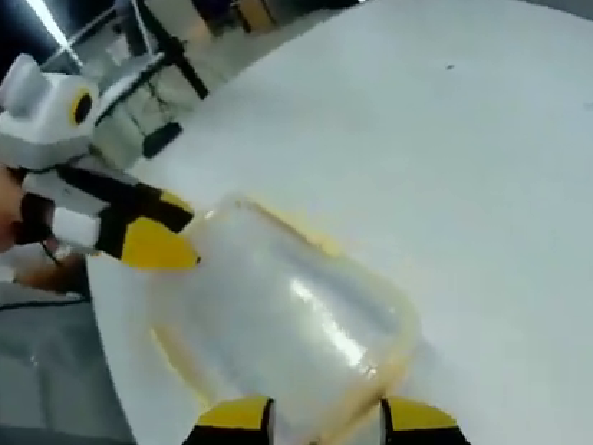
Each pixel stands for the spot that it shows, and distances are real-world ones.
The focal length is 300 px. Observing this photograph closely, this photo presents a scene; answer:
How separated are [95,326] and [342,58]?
60.2 centimetres

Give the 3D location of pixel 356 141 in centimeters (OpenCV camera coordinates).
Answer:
(6.6, -9.2, 32.9)

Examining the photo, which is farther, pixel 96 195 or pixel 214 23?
pixel 214 23

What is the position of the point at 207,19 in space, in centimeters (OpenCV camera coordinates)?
(-163.1, -361.8, 434.5)

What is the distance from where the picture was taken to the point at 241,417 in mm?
81

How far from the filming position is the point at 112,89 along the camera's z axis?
0.674m

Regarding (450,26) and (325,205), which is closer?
(325,205)

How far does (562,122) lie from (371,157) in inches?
9.22

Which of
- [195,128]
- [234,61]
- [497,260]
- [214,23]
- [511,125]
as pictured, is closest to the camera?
[497,260]

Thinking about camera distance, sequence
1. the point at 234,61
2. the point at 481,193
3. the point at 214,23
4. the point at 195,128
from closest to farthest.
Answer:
the point at 481,193 → the point at 195,128 → the point at 234,61 → the point at 214,23

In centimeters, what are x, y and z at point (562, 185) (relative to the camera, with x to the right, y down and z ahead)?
(23.4, -4.2, 19.4)

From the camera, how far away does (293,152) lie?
0.362 metres

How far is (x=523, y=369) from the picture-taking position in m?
0.135

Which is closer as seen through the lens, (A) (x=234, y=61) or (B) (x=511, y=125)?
(B) (x=511, y=125)

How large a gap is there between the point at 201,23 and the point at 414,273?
5668mm

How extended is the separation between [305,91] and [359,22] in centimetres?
38.4

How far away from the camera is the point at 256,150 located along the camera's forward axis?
0.402 m

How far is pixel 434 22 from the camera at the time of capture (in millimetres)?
513

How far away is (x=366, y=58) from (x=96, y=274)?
1.885 feet

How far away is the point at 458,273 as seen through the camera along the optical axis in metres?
0.195

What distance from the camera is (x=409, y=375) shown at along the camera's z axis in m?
0.167

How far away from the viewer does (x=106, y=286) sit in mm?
371

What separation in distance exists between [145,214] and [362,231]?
17.8cm
